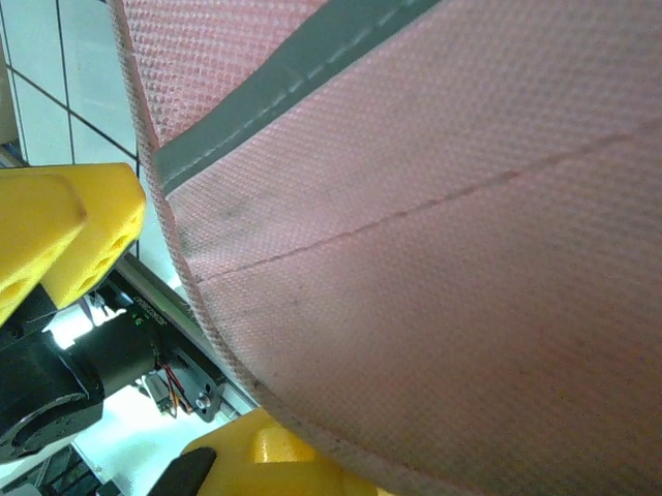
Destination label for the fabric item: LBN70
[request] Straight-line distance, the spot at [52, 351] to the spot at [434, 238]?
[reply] 0.352 m
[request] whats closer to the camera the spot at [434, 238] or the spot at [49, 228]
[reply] The spot at [434, 238]
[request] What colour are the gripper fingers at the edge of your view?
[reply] Bright yellow
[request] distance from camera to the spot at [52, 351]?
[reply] 0.315 m
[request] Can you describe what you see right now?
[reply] A large pink fabric item with a grey strip and a bound edge fills most of the view, with yellow gripper fingers, black mechanical parts and a pale tiled surface at the left.
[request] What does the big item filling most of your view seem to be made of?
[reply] It seems to be made of woven or mesh fabric with stitched seams.
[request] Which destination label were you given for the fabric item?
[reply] The destination label for the fabric item is LBN70.
